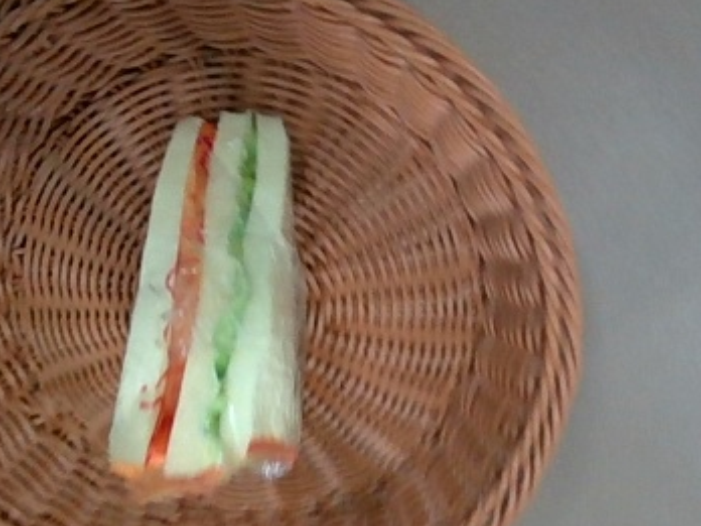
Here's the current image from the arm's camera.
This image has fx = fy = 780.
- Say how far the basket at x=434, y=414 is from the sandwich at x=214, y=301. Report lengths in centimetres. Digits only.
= 13.4
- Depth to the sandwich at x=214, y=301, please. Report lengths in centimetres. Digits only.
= 27.4
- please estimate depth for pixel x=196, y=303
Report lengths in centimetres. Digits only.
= 27.4
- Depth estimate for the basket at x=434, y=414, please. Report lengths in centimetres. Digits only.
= 36.0
